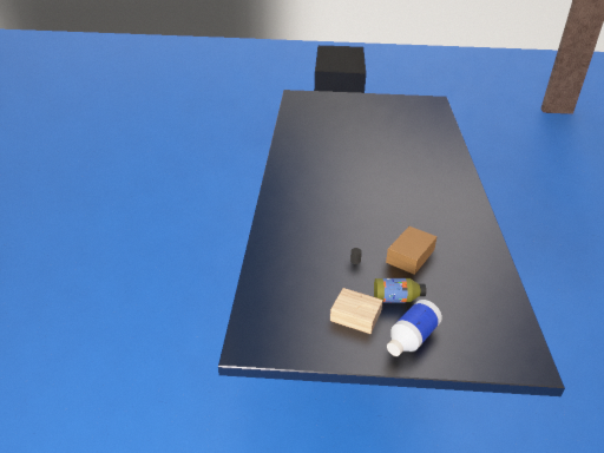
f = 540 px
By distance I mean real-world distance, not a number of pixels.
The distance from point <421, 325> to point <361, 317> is 0.124 metres.
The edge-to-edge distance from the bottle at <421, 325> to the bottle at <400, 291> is 0.029 metres.
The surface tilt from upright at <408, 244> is 90°.
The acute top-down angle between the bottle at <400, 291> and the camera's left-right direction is 1°.
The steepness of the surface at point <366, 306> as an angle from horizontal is 6°.
